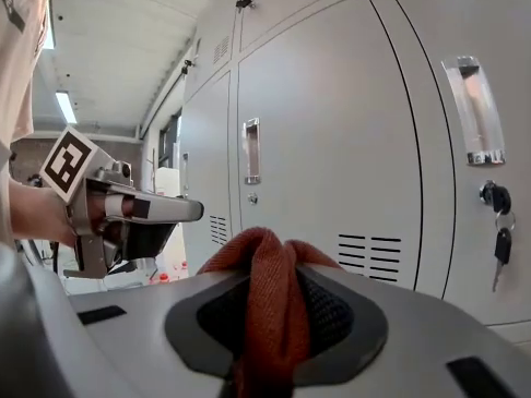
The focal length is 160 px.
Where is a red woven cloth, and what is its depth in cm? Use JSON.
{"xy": [278, 322], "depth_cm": 6.8}
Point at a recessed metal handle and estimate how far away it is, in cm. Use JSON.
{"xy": [251, 128], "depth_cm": 26.8}
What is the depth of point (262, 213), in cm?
25.2
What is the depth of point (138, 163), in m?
3.44
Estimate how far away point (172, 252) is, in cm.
122.6
